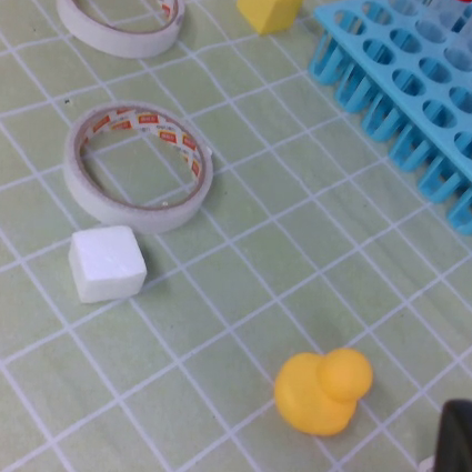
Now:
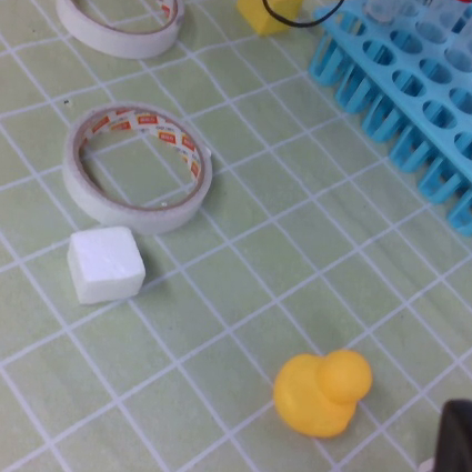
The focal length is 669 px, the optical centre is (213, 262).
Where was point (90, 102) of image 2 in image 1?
[91, 101]
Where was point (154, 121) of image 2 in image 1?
[155, 120]
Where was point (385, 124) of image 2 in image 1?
[385, 124]
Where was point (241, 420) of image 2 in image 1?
[242, 418]
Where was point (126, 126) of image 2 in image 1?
[126, 125]
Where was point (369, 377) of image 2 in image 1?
[369, 375]
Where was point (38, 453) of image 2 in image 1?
[40, 451]
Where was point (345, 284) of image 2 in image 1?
[346, 283]
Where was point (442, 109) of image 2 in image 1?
[442, 108]
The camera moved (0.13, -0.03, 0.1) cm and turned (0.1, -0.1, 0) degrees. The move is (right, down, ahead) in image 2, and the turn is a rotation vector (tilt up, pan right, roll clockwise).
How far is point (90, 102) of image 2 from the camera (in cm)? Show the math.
Match in image 1: (91, 101)
Lens distortion: small
With the camera's turn undone = (91, 101) rotated by (-0.1, 0.1, 0) degrees = (92, 102)
Shift in x = 92 - 90 = 2 px, too small to triangulate
Estimated depth ≈ 46.0 cm
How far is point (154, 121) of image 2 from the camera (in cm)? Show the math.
Match in image 1: (155, 120)
Lens distortion: small
With the camera's turn undone = (155, 120) rotated by (-0.1, 0.1, 0) degrees = (156, 121)
Shift in x = 156 - 154 = 2 px, too small to triangulate
Estimated depth ≈ 45.4 cm
